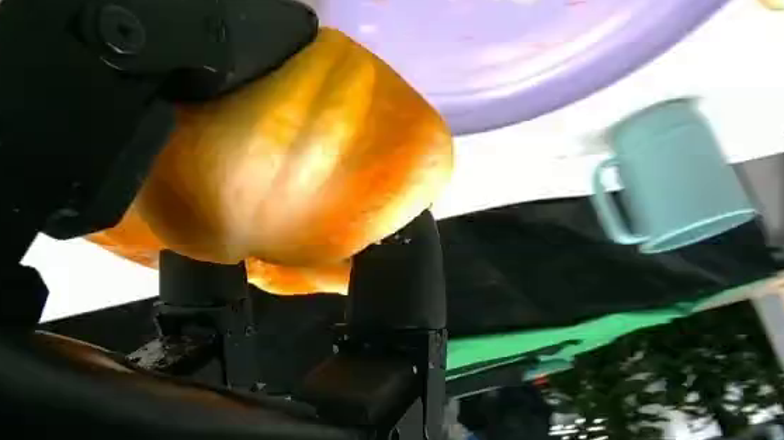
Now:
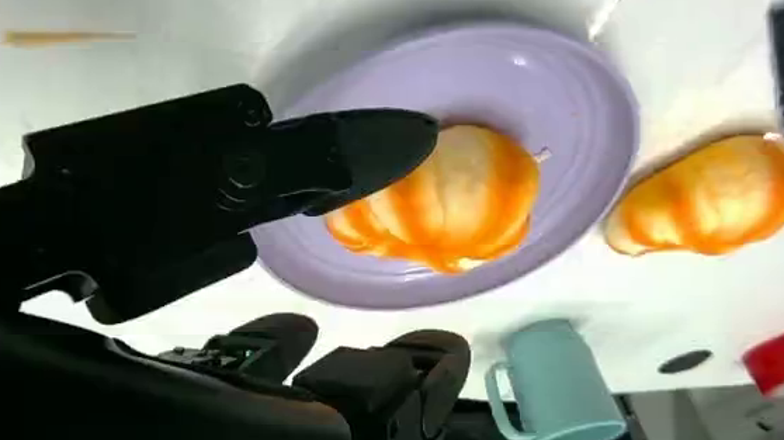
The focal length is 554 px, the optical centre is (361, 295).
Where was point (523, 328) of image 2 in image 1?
[631, 118]
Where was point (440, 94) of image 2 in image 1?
out of view
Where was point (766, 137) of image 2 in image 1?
out of view
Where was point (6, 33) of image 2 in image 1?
out of view
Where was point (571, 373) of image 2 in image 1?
[689, 163]
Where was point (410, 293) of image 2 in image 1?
[506, 111]
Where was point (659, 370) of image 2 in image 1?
out of view
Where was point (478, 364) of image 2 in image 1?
[577, 163]
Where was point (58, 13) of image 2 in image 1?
out of view
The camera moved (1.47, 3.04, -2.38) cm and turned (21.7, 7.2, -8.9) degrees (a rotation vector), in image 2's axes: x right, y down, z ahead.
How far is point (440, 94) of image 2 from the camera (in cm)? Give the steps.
In image 1: out of view, so can't triangulate
Estimated depth: about 24.1 cm
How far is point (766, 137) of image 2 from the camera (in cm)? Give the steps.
In image 1: out of view, so can't triangulate
Estimated depth: about 30.2 cm
